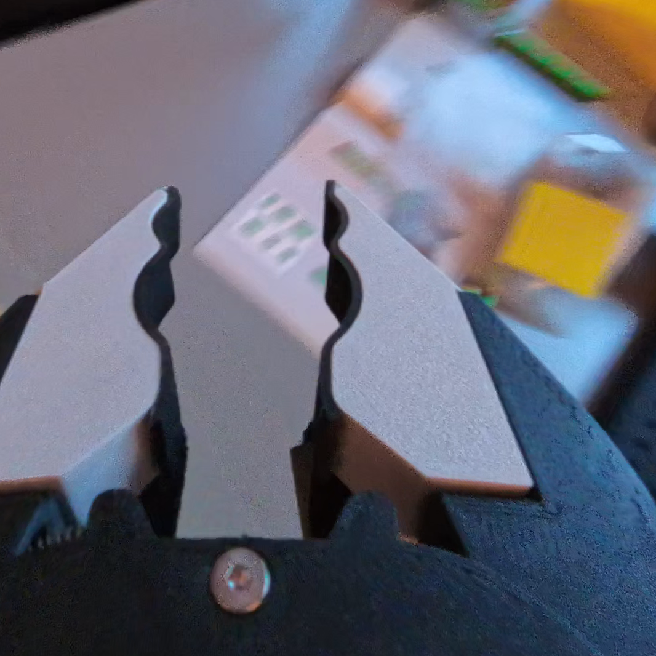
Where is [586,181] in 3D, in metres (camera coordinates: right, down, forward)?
(0.219, -0.131, 0.448)

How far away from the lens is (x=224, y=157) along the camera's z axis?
36.6 centimetres

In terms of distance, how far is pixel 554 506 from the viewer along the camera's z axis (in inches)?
2.75

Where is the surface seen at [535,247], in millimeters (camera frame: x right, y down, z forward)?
(166, -71, 431)

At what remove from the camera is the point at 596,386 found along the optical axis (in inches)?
18.05

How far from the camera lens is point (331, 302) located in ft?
0.378

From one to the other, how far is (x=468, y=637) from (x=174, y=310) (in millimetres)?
296

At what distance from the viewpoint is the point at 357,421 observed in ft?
0.245

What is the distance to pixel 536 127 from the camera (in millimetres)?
525

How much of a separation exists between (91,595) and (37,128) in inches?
14.05

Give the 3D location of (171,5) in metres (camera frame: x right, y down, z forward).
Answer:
(-0.137, -0.285, 0.378)

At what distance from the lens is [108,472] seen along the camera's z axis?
0.068 metres

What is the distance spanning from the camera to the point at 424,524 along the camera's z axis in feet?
0.240

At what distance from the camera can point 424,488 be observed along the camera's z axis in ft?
0.229
